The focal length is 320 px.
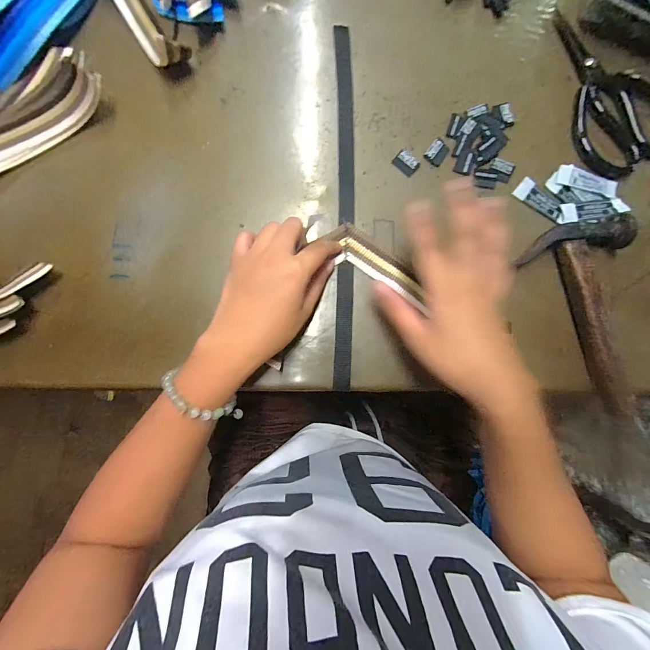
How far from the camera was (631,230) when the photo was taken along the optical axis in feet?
0.984

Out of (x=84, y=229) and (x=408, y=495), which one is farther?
(x=84, y=229)

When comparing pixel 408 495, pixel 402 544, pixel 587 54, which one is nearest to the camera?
pixel 402 544

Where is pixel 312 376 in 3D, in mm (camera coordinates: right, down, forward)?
(-12, 49, 305)

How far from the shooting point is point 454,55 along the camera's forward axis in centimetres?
33.7

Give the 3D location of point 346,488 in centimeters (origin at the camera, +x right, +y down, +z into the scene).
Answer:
(1.7, 13.2, 25.8)

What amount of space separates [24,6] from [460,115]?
0.421 metres

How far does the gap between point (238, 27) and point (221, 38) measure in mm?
21

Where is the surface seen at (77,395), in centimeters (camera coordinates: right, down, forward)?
(-24.3, 6.9, 31.3)

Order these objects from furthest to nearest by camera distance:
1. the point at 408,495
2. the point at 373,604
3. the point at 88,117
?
1. the point at 88,117
2. the point at 408,495
3. the point at 373,604

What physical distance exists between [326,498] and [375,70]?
40.7cm

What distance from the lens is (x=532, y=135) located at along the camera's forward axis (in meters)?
0.331

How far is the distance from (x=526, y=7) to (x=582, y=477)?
2.315 feet

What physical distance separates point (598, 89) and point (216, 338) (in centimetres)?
45.6

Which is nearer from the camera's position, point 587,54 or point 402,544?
point 402,544

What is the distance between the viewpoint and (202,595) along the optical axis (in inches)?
6.53

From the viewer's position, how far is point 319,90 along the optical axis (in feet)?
1.070

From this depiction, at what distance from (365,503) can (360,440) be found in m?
0.144

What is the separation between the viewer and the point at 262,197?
316mm

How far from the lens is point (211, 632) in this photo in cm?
15.1

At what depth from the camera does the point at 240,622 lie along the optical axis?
0.510 feet

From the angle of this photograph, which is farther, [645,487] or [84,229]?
[645,487]

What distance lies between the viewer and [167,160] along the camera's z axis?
31.2 cm
